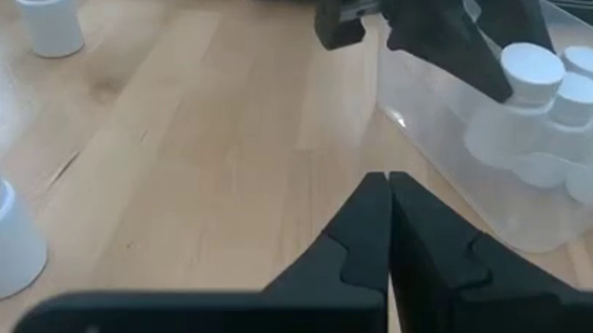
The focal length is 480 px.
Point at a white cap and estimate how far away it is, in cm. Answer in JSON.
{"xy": [531, 64], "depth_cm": 27.3}
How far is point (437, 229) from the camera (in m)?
0.078
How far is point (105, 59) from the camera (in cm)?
40.6
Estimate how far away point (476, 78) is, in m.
0.277
